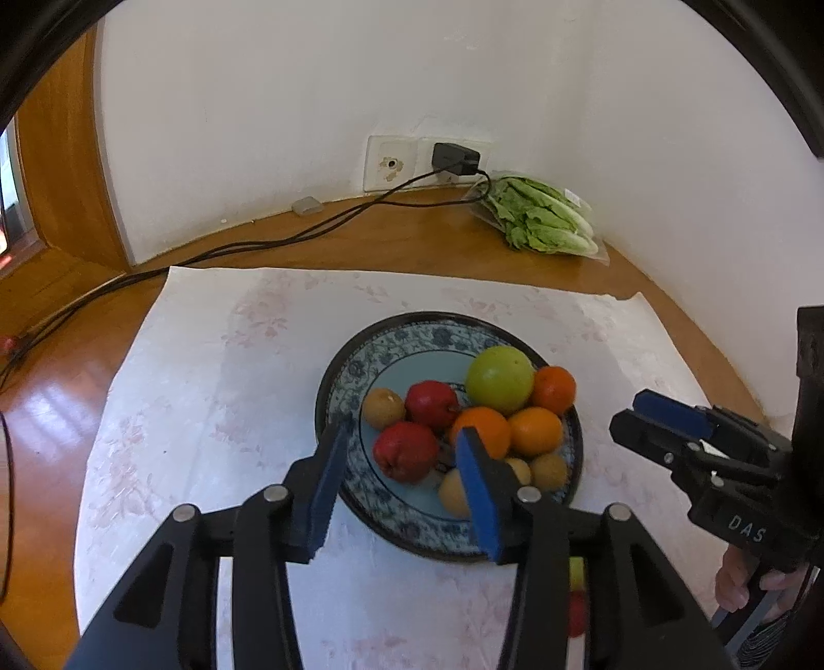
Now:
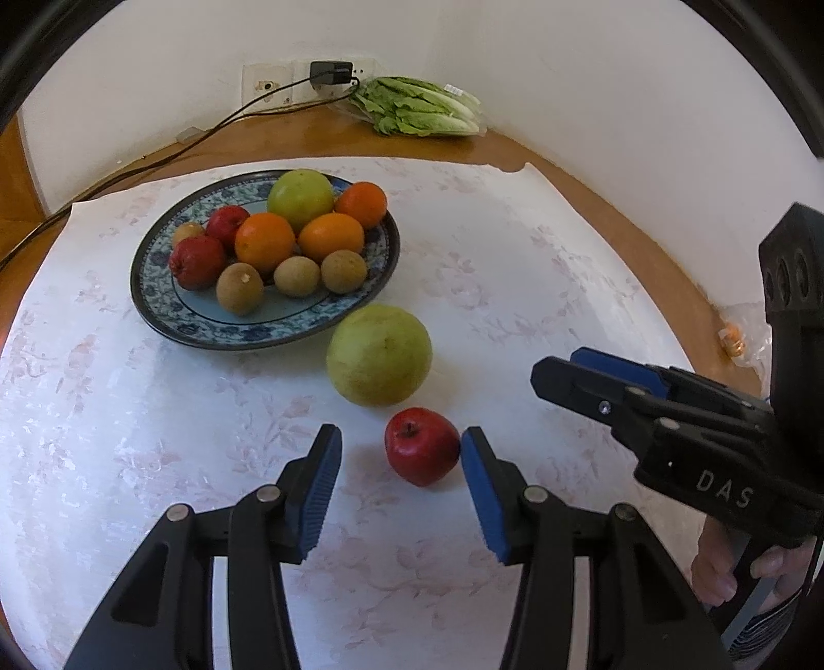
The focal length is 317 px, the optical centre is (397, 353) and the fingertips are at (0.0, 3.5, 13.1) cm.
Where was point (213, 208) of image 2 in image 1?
[388, 353]
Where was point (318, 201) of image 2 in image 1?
[524, 390]
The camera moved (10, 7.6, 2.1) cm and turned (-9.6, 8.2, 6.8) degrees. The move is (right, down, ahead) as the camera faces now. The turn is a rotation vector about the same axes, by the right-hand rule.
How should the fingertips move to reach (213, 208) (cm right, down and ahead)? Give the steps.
Same point in image 1: (388, 353)
Lens distortion: too large to triangulate
Depth ≈ 19.4 cm
Right of the camera ≈ -14.0 cm
Down from the camera ≈ -11.0 cm
Offset = (right, down, depth) - fingertips = (-14.0, -11.0, 19.4) - (0.0, 3.5, 13.1) = (-14.0, -14.5, 6.3) cm
Is that point where the fingertips would close? no
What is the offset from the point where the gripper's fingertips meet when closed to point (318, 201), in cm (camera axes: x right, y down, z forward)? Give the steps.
Same point in image 1: (524, 390)
Lens distortion: too large to triangulate
Depth ≈ 17.2 cm
Right of the camera ≈ -4.8 cm
Down from the camera ≈ -9.2 cm
Offset = (right, down, depth) - fingertips = (-4.8, -9.2, 17.2) - (0.0, 3.5, 13.1) = (-4.8, -12.7, 4.1) cm
Is that point where the fingertips would close? no
